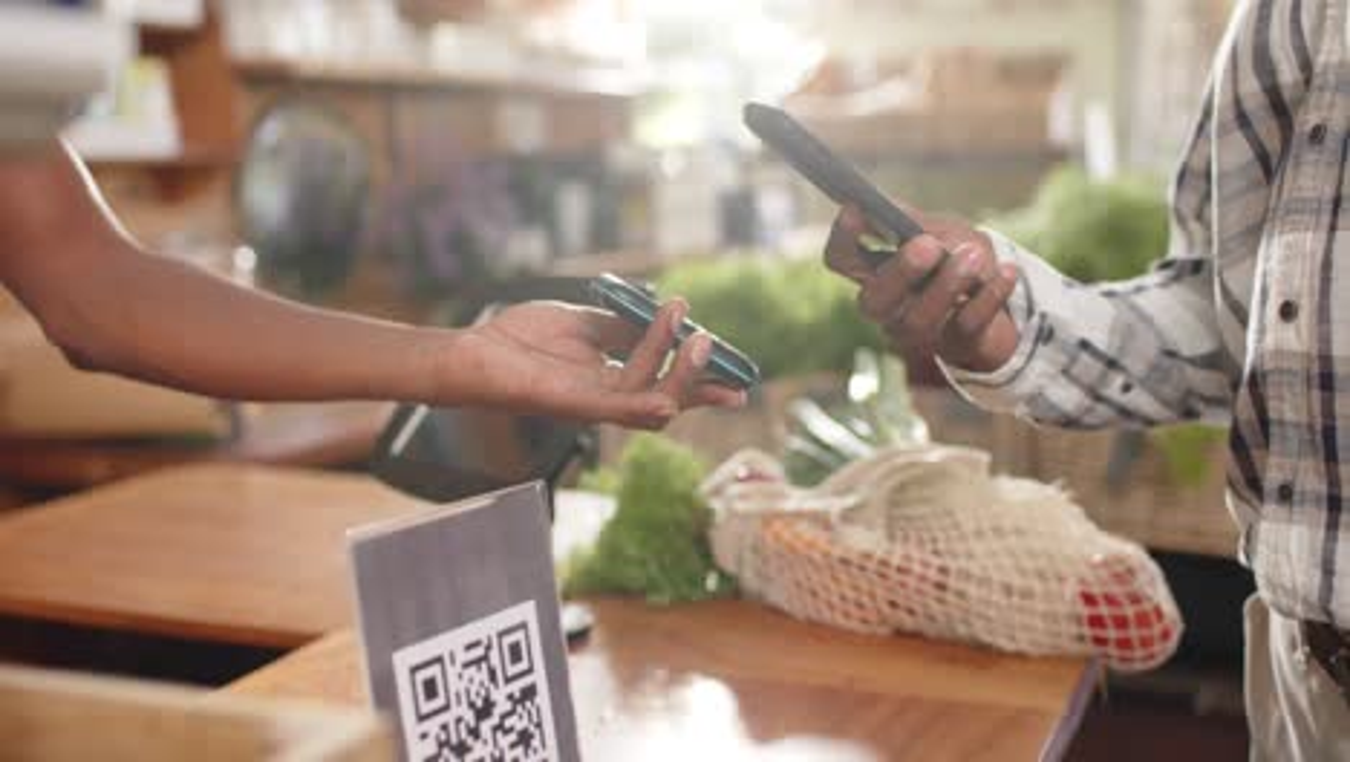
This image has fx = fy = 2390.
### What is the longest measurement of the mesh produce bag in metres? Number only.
0.37

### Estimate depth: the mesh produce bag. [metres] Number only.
1.86

